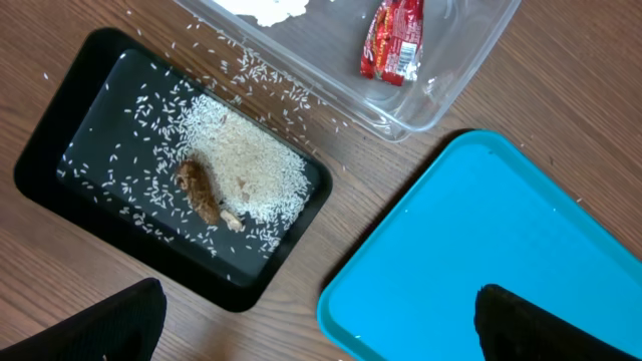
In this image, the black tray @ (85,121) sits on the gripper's left.
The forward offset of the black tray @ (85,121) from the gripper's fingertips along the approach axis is 10in.
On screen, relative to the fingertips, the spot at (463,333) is lower.
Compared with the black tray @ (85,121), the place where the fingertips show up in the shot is lower.
